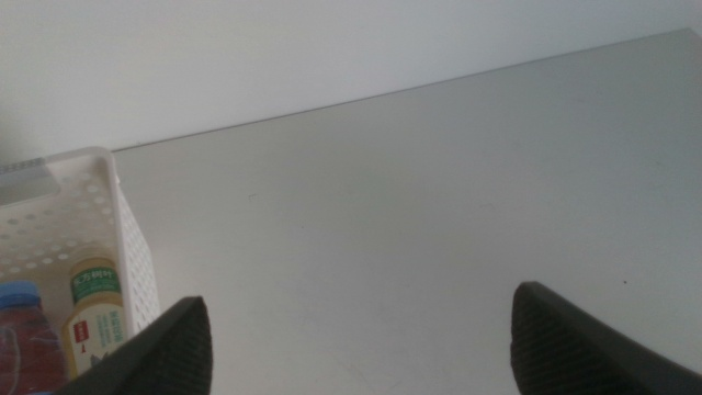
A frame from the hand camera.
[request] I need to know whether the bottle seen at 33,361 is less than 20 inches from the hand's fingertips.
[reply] yes
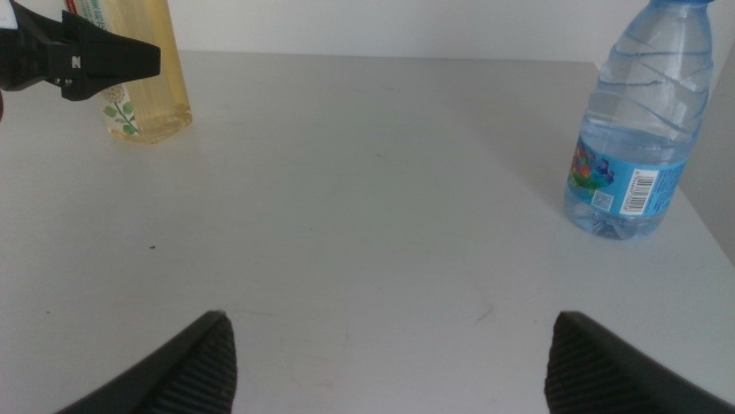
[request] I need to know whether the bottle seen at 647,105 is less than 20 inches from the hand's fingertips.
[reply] yes
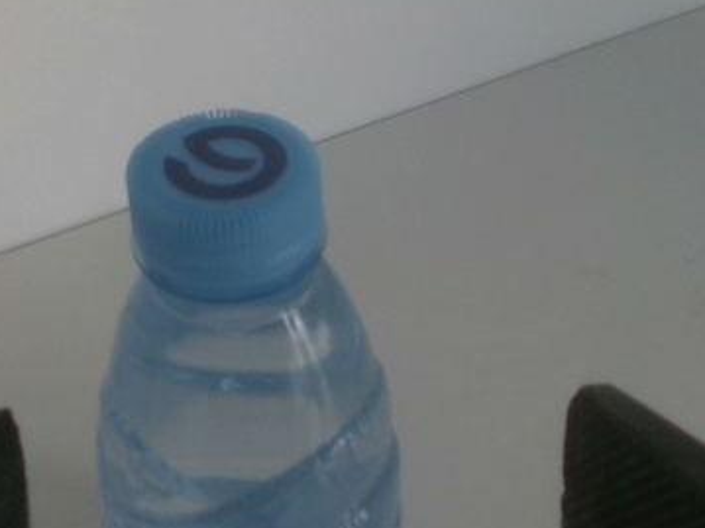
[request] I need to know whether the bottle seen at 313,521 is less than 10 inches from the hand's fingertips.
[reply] yes
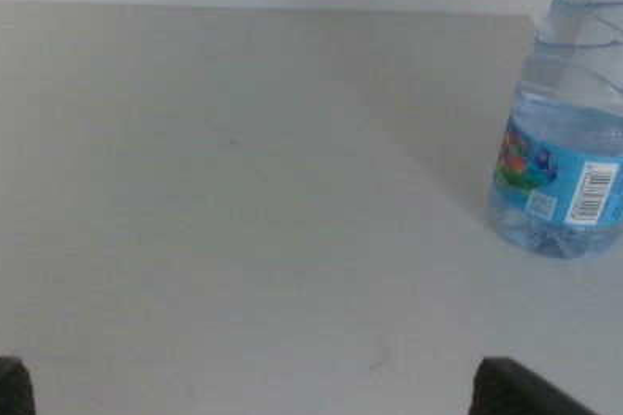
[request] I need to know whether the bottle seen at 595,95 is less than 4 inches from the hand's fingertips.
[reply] no
